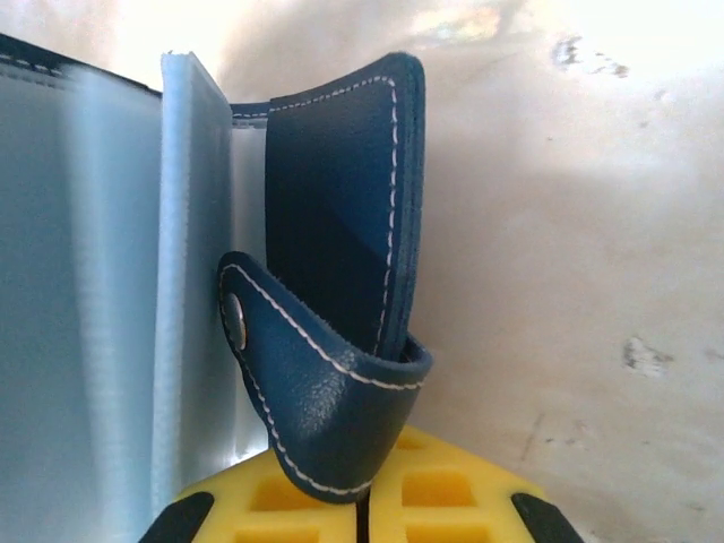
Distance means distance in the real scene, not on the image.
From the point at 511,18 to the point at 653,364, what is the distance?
6.8cm

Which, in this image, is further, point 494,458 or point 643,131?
point 494,458

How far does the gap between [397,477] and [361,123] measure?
0.185ft

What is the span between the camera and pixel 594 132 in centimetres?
7.8

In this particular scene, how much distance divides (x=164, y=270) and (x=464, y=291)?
0.058m

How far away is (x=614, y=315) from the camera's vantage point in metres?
0.081

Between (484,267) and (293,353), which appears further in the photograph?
(484,267)

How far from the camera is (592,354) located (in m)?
0.084

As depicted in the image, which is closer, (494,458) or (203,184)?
(203,184)

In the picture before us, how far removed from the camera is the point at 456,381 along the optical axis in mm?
98

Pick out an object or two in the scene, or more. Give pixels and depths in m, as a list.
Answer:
- cover (339, 192): 0.076 m

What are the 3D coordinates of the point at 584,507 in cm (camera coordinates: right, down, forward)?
(4.5, 4.7, 8.9)

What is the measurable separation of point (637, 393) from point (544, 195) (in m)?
0.040

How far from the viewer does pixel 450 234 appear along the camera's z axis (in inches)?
3.68

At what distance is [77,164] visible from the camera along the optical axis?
2.90 inches

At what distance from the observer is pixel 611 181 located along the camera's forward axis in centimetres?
7.8

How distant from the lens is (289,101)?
0.311 feet

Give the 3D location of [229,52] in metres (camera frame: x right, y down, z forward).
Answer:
(-0.034, -0.058, 0.114)
